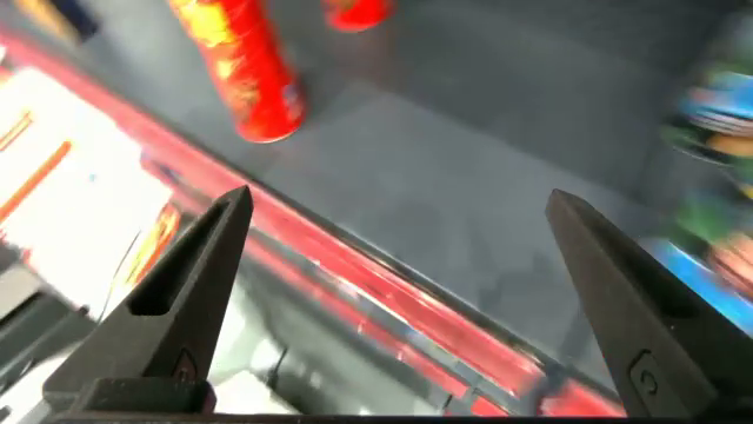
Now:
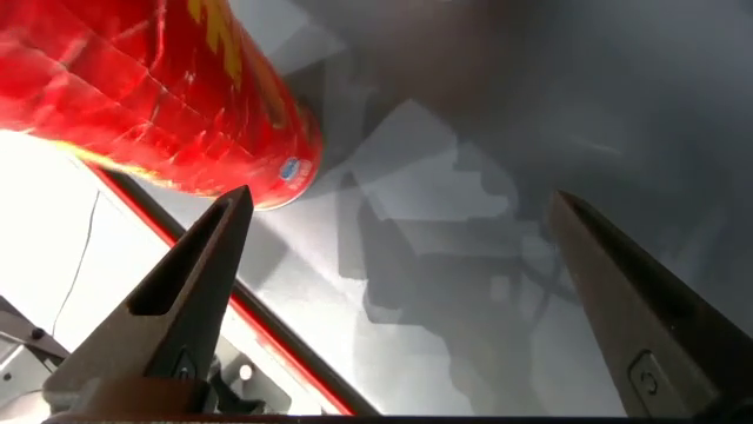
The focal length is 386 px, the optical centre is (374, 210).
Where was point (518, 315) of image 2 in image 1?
[434, 169]
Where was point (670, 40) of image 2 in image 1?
[505, 19]
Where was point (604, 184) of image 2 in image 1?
[478, 93]
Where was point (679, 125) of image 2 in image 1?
[518, 58]
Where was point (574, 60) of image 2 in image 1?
[451, 35]
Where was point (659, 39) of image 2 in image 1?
[499, 19]
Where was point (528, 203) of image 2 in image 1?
[433, 108]
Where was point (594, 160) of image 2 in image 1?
[470, 82]
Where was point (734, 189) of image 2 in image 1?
[558, 85]
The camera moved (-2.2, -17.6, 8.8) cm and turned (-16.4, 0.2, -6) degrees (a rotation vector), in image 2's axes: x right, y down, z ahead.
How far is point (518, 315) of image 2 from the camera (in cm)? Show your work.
Match in image 1: (434, 169)
Lens distortion: small
Without the rotation = (434, 169) rotated by (16.4, -0.2, 6) degrees = (447, 58)
Parallax in y = 58 − 315 = -257 px
Pixels from centre = 58 − 210 = -152 px
Depth = (focal length × move down − pixels from centre × move ahead) / parallax = (386 × (-17.6) − (-152) × 8.8) / (-257) = (-6793.6 − (-1337.6)) / (-257) = -5456 / (-257) = 21.2 cm
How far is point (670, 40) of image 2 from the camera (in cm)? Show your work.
Match in image 1: (505, 19)
Lens distortion: small
Without the rotation = (505, 19) rotated by (16.4, -0.2, 6) degrees = (561, -126)
Parallax in y = -126 − 40 = -166 px
Pixels from centre = -126 − 210 = -336 px
Depth = (focal length × move down − pixels from centre × move ahead) / parallax = (386 × (-17.6) − (-336) × 8.8) / (-166) = (-6793.6 − (-2956.8)) / (-166) = -3836.8 / (-166) = 23.1 cm
